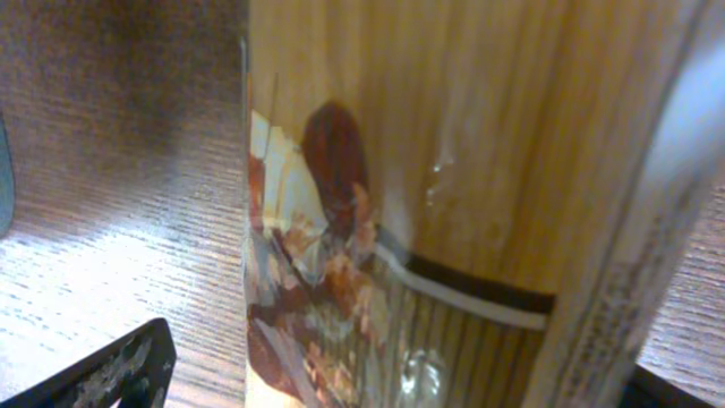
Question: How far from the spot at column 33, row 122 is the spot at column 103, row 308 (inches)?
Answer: 2.7 inches

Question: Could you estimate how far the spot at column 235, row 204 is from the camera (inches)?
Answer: 4.3 inches.

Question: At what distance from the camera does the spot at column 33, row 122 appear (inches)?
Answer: It's about 4.7 inches away.

